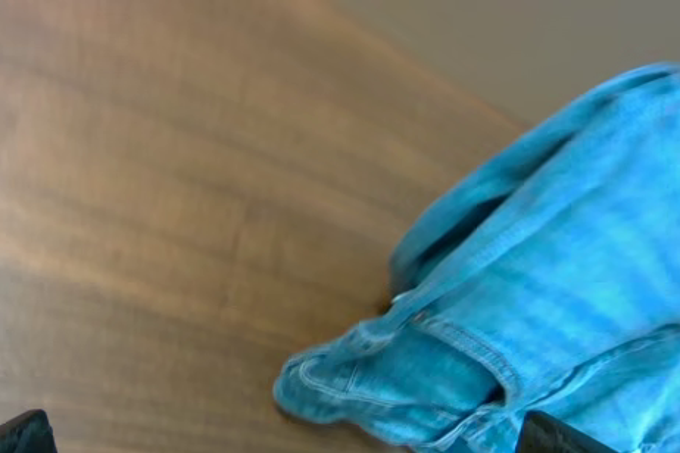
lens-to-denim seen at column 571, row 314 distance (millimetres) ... 255
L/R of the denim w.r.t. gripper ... right
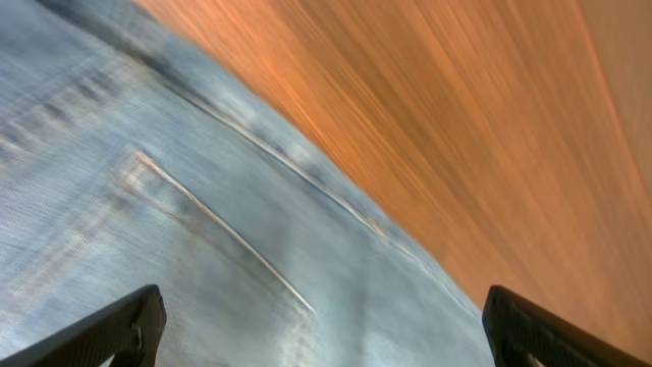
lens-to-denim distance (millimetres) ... 160
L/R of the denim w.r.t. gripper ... left
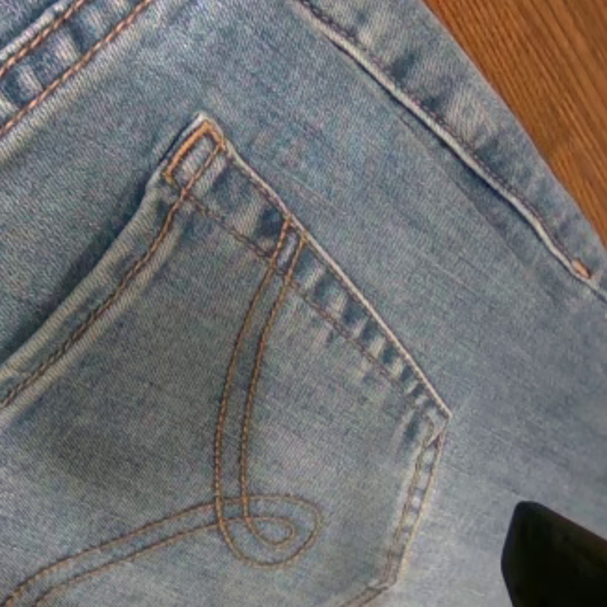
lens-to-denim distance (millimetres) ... 127
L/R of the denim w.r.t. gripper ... left
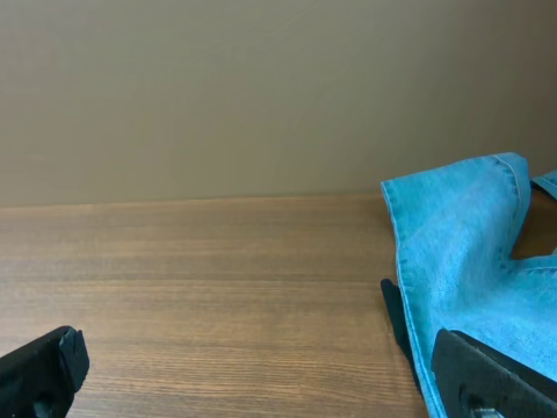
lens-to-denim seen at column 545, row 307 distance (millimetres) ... 299
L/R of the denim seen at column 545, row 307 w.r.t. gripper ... right
